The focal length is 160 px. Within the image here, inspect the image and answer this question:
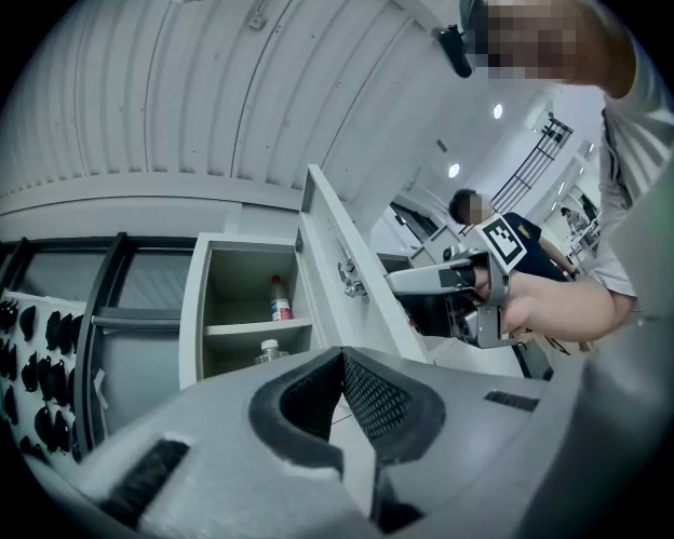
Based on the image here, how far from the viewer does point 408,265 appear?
2.708ft

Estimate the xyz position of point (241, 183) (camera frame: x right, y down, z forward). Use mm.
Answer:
(-782, -704, 1127)

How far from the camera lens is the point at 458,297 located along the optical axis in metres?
0.182

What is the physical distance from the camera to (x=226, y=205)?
40.87 inches

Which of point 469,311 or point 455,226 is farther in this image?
point 455,226

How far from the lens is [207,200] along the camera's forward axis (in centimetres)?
98.3

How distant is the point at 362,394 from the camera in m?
0.082

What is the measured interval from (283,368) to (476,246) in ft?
0.759

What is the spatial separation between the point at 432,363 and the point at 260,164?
1621 millimetres

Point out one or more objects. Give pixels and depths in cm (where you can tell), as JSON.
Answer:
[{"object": "clear bottle", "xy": [271, 348]}, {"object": "red-capped bottle", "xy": [278, 299], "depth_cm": 55.1}]

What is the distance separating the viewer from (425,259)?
0.740m

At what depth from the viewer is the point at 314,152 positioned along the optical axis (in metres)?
1.182

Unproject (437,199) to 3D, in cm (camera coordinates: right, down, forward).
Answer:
(360.3, -251.2, 498.5)

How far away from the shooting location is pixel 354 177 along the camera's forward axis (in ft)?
4.874

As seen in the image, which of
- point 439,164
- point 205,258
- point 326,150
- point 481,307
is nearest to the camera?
point 481,307

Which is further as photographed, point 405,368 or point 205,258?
point 205,258

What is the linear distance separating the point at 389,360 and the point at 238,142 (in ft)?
4.880

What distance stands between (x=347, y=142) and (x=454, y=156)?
5.236 meters
